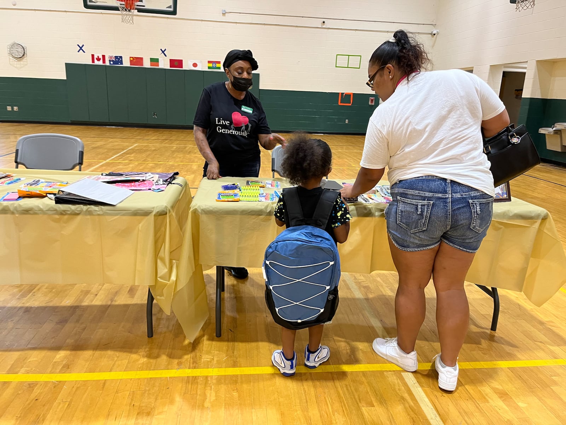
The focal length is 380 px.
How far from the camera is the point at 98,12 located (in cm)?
1045

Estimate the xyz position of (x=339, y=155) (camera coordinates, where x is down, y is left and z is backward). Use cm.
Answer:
(-128, -127, -861)

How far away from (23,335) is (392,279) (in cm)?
238

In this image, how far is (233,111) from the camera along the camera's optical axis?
8.18 feet

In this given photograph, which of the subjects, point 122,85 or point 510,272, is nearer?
point 510,272

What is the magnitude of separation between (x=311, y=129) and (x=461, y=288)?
425 inches

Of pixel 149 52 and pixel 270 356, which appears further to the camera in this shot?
pixel 149 52

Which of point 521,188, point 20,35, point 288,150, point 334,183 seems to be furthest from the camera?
point 20,35

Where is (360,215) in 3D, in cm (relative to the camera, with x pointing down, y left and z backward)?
(2, -39, -195)

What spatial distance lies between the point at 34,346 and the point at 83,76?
1092 cm

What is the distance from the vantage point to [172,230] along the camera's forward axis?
1803 millimetres

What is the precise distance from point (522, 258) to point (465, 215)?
0.77m

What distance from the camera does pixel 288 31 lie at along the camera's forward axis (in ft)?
36.4

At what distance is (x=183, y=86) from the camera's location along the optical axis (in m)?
11.1

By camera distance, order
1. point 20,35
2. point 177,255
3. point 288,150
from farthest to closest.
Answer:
point 20,35, point 177,255, point 288,150

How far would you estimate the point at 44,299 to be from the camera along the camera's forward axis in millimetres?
2359

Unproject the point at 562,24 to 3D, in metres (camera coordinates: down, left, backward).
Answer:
(-3.58, -5.34, -7.30)

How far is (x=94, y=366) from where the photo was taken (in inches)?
70.1

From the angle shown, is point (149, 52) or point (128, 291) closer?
point (128, 291)

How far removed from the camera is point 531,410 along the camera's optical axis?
1.63 meters

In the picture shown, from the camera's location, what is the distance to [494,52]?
360 inches

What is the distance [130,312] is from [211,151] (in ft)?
3.70

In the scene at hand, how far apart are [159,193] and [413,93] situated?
129cm
